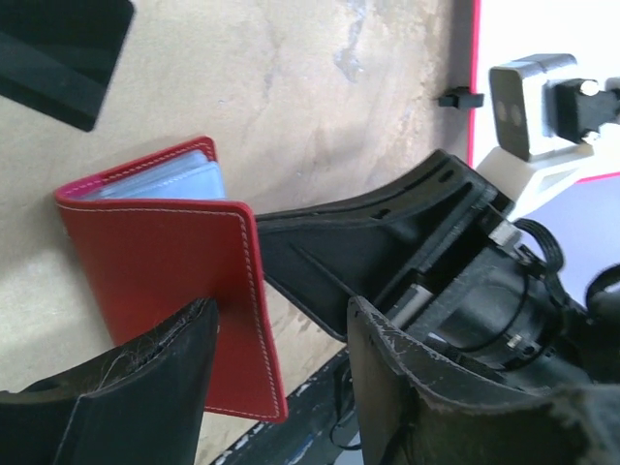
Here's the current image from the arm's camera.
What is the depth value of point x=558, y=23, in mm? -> 408 mm
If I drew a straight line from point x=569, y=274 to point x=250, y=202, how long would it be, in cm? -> 55.9 cm
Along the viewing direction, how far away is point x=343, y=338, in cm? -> 20.8 cm
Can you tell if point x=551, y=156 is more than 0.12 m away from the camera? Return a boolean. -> True
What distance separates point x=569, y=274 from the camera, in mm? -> 609 mm
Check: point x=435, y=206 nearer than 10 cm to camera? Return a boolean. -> False
